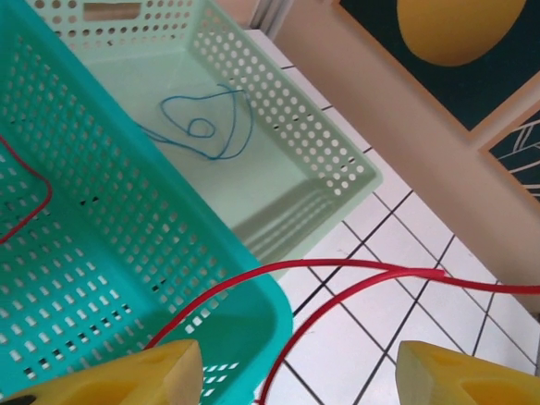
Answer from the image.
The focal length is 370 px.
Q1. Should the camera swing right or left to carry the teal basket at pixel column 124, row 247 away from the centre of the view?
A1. Right

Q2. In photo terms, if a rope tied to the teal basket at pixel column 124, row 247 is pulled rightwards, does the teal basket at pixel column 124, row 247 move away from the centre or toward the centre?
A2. Toward the centre

